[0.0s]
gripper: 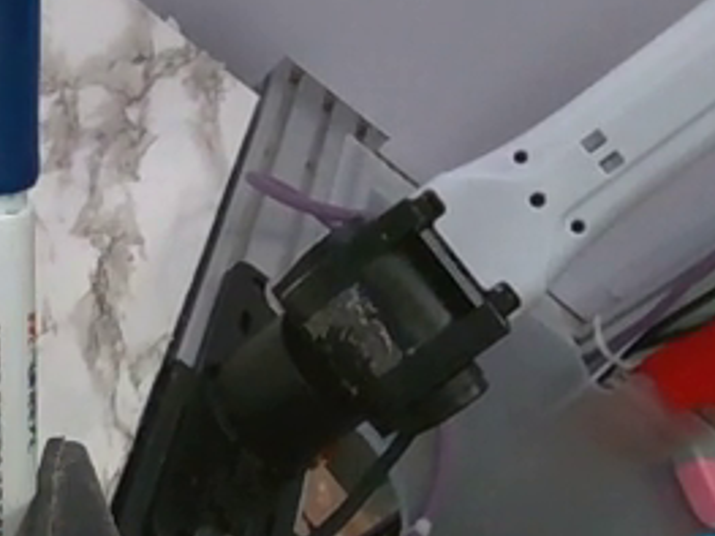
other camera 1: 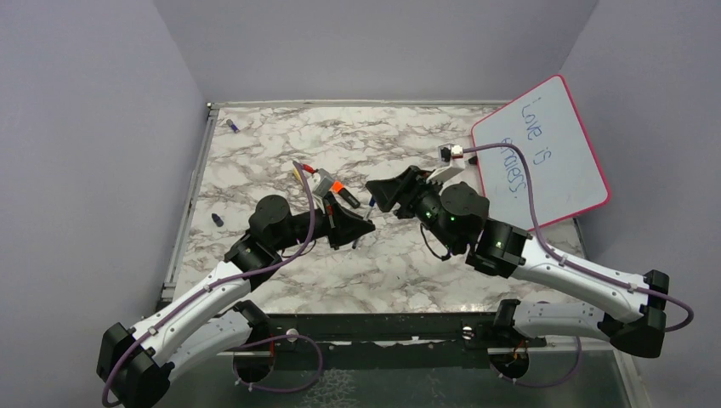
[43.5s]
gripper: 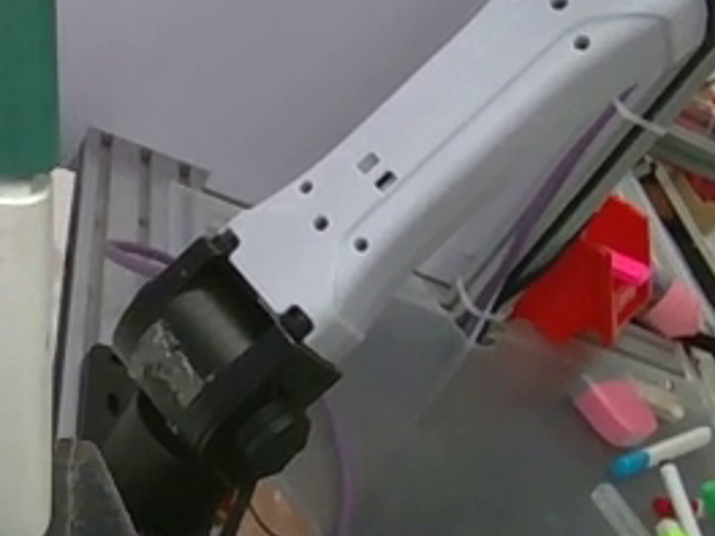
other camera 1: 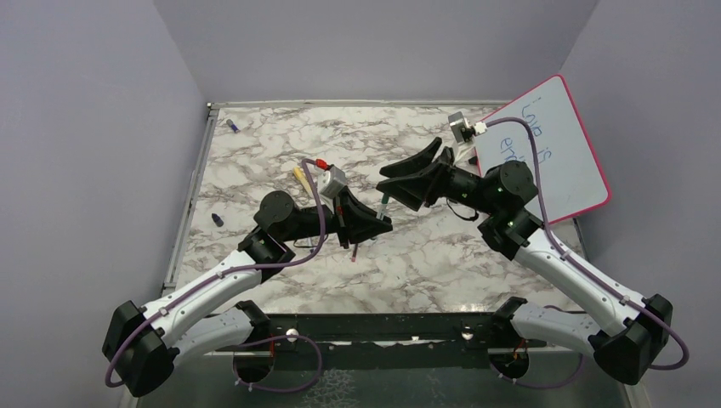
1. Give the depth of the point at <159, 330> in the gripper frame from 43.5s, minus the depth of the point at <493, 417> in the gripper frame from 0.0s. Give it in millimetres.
-256 mm
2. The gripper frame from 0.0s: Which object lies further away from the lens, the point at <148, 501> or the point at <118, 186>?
The point at <118, 186>
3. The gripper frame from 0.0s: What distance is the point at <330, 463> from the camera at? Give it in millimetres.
Around 595 mm
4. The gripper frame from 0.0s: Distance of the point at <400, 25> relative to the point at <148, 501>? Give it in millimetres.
Around 400 mm
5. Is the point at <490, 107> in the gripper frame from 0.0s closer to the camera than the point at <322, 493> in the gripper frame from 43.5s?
No
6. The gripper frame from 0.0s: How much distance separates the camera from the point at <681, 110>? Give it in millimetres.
Around 487 mm
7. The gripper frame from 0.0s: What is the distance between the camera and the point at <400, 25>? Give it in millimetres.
Around 785 mm
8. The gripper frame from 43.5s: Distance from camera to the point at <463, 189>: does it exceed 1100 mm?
No
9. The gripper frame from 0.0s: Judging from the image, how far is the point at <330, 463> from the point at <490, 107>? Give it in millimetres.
Around 313 mm
